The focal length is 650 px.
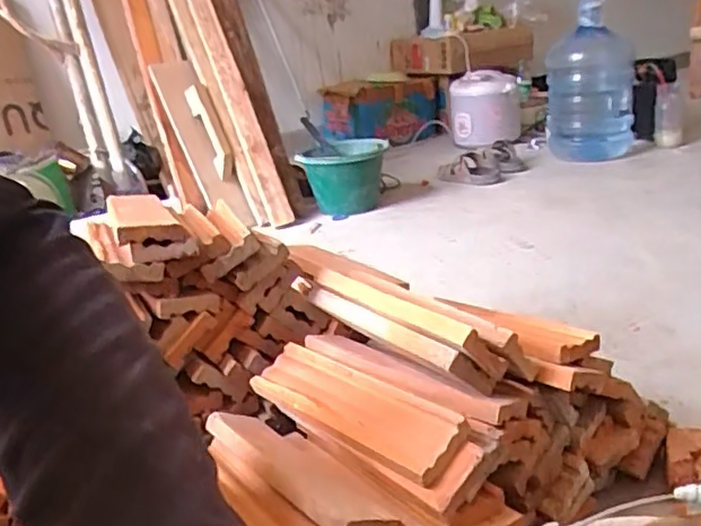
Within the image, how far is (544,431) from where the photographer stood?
0.602 meters

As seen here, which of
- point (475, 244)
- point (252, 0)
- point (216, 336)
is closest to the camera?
point (216, 336)

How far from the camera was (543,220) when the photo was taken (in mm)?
1527

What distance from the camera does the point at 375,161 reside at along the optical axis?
1753mm

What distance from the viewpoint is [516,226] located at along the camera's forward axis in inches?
59.17

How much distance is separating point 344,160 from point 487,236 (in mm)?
485

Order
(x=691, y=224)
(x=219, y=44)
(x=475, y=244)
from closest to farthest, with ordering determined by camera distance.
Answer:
(x=691, y=224) → (x=475, y=244) → (x=219, y=44)

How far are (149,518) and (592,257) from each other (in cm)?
122.0

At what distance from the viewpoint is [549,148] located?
7.085 ft

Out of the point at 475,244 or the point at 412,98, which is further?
the point at 412,98

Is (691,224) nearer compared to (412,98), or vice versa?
(691,224)

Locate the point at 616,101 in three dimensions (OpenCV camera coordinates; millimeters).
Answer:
(818, -497, 2011)

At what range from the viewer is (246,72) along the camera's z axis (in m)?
1.819

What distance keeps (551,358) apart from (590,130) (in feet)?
5.320

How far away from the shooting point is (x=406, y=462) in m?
0.504

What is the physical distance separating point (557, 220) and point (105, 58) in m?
1.486

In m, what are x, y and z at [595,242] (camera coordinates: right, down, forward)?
(0.508, -0.043, 1.358)

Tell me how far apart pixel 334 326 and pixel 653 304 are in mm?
631

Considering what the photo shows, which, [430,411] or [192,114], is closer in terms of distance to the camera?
[430,411]

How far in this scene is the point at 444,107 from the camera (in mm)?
2623

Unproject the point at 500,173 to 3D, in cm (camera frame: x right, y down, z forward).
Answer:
(46.2, -27.6, 201.5)

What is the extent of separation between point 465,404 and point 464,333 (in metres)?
0.072

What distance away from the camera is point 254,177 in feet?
5.798
